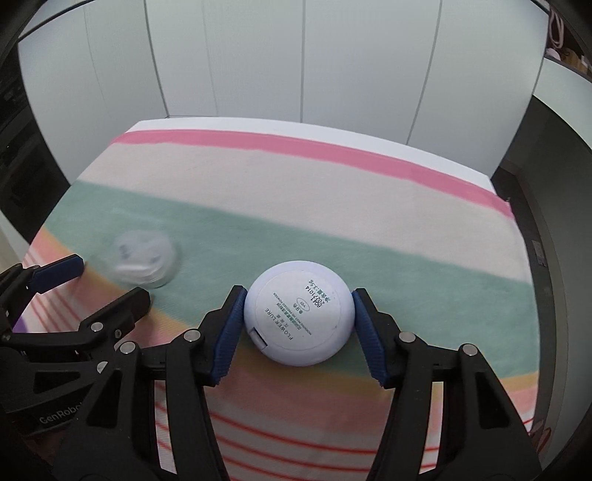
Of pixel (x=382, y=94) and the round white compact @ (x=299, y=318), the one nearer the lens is the round white compact @ (x=299, y=318).
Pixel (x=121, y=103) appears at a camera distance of 78.0 centimetres.
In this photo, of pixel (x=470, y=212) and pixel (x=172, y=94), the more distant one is pixel (x=172, y=94).
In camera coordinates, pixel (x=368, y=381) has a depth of 9.3 centimetres.
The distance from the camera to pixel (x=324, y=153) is 20.0 centimetres.
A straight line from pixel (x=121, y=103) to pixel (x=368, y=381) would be 140.0 centimetres long.
